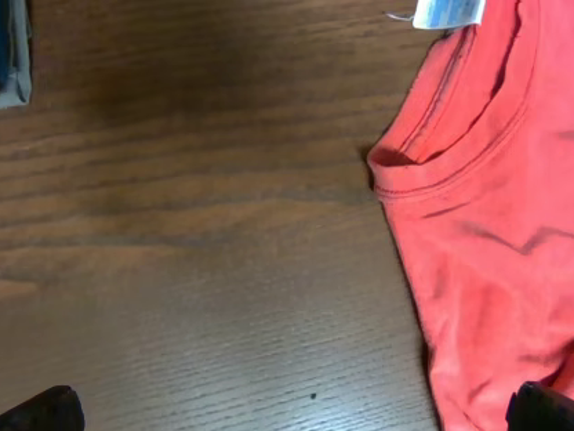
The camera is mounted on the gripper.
gripper tip distance to the red T-shirt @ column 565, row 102 (centimetres): 25.3
